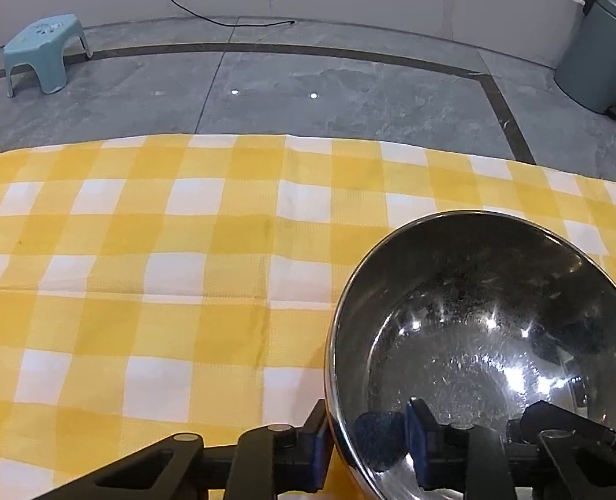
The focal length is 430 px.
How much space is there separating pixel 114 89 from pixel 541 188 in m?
1.05

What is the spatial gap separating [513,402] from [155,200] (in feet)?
0.70

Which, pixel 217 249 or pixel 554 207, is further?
pixel 554 207

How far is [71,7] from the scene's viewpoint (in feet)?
3.64

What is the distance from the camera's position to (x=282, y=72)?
1.05m

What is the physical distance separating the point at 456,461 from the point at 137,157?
9.91 inches

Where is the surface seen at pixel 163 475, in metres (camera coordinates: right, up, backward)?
(-0.031, -0.044, -0.075)

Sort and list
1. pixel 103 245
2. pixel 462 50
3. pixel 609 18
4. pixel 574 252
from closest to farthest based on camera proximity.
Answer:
pixel 574 252, pixel 103 245, pixel 609 18, pixel 462 50

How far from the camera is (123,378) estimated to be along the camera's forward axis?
17.9 centimetres

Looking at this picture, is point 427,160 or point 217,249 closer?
point 217,249

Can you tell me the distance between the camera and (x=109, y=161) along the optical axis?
0.847ft

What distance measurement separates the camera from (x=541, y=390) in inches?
6.10

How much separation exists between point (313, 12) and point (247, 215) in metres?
1.24

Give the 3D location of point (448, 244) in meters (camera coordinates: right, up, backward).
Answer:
(0.055, 0.003, -0.165)

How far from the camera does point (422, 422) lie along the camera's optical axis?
4.27 inches

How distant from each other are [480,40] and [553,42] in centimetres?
27.0

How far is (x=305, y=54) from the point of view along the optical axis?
3.661ft

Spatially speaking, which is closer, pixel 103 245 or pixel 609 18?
pixel 103 245

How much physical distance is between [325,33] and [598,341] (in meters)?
1.28

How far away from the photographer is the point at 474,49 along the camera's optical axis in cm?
127.9

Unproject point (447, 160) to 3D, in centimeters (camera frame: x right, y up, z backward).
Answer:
(9.3, 6.4, -28.2)

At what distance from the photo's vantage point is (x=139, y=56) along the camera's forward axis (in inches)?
42.54

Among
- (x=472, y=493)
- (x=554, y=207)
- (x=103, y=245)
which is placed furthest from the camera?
(x=554, y=207)
